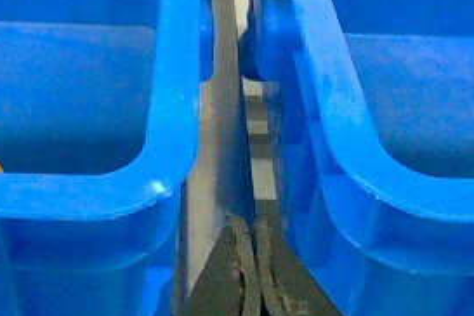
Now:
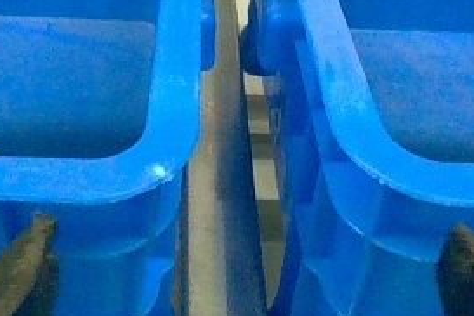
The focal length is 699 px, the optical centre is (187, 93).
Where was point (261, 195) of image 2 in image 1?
[260, 195]
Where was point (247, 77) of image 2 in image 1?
[246, 81]
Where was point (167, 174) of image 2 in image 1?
[166, 190]
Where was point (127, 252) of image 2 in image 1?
[127, 266]
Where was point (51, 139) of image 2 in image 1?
[51, 145]
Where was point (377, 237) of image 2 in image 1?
[373, 250]
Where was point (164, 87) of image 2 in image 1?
[163, 102]
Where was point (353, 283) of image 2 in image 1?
[350, 294]
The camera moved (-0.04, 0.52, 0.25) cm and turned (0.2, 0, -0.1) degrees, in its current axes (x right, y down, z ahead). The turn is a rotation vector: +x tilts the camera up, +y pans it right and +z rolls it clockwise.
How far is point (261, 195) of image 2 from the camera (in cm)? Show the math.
Same point in image 1: (260, 195)
Lens distortion: small
Without the rotation = (260, 195) rotated by (-0.2, 0, 0.1) degrees = (260, 198)
Parallax in y = 198 − 195 = 3 px, too small to triangulate
Estimated depth ≈ 39.4 cm
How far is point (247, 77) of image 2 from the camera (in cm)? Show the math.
Same point in image 1: (246, 81)
Lens distortion: small
Without the rotation = (246, 81) rotated by (-0.2, 0, 0.1) degrees = (246, 84)
Parallax in y = 84 − 77 = 7 px, too small to triangulate
Estimated depth ≈ 47.8 cm
